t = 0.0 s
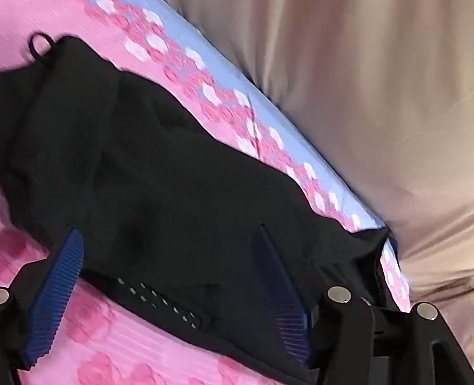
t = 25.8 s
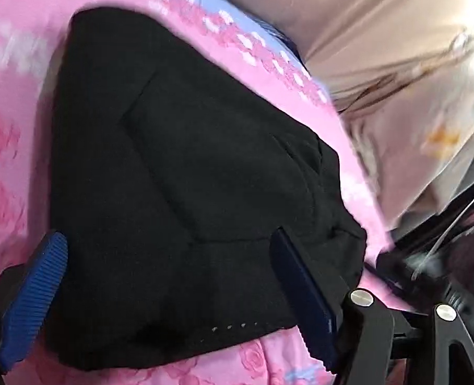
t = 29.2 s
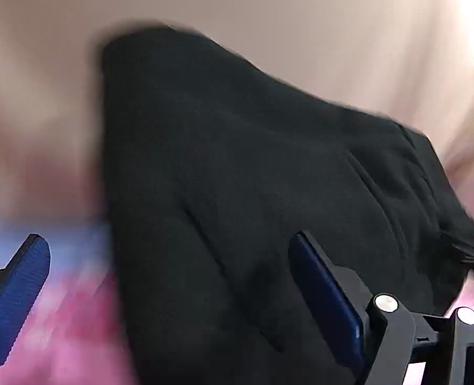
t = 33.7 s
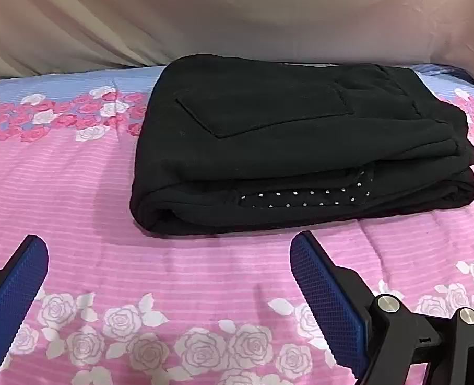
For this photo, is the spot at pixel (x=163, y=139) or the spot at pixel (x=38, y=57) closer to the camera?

spot at pixel (x=163, y=139)

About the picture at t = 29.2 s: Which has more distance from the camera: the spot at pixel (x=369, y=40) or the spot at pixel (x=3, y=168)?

spot at pixel (x=369, y=40)

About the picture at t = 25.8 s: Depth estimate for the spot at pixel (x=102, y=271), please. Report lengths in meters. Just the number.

0.121

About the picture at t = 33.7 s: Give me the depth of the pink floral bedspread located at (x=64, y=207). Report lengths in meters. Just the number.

0.225

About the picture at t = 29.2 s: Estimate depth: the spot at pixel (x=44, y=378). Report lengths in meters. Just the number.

0.273

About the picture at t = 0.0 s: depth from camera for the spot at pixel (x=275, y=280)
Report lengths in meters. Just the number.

0.098

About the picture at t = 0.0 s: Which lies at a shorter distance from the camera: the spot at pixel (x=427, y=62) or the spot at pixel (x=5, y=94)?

spot at pixel (x=5, y=94)

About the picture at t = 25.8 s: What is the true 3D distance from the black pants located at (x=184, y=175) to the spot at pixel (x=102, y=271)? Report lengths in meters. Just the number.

0.069

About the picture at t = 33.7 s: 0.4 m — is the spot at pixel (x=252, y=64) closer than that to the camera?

yep

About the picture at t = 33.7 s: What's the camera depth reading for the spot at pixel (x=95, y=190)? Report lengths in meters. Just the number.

0.245

